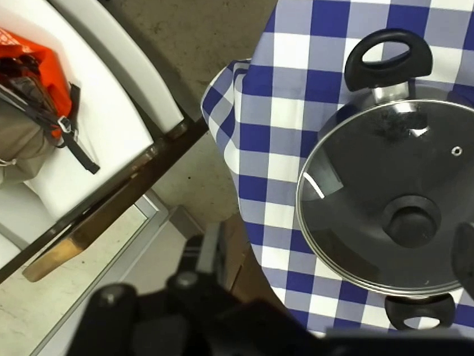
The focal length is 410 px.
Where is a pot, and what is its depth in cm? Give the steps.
Pixel: (418, 168)
Edges: (329, 267), (473, 107)
Span in the image = sqrt((473 - 329)^2 + (267 - 107)^2) = 215 px
Actual span ≈ 24.2 cm
Depth = focal length * actual span / span in the image = 410 * 24.2 / 215 = 46.1 cm
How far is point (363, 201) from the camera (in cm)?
47.0
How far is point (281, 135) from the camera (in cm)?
57.8
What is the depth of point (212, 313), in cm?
10.2
